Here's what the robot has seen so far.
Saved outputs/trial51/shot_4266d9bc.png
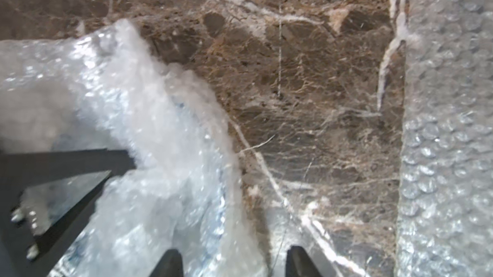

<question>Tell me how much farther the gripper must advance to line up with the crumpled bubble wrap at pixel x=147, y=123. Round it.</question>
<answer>The crumpled bubble wrap at pixel x=147, y=123: 3 inches.</answer>
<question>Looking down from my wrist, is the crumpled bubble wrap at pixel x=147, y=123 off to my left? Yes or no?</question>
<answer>yes</answer>
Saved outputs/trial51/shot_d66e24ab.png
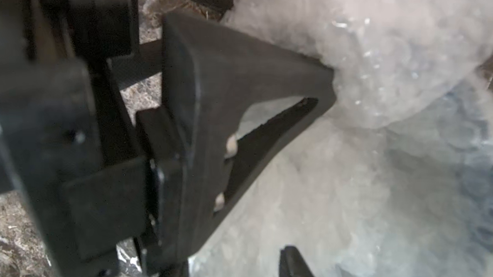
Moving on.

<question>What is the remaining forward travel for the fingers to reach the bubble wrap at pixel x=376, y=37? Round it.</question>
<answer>Close to 1 inch.</answer>
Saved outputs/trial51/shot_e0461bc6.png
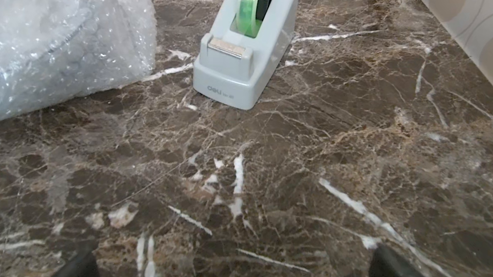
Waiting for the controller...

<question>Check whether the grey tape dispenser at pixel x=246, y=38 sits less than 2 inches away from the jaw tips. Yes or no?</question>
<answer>no</answer>
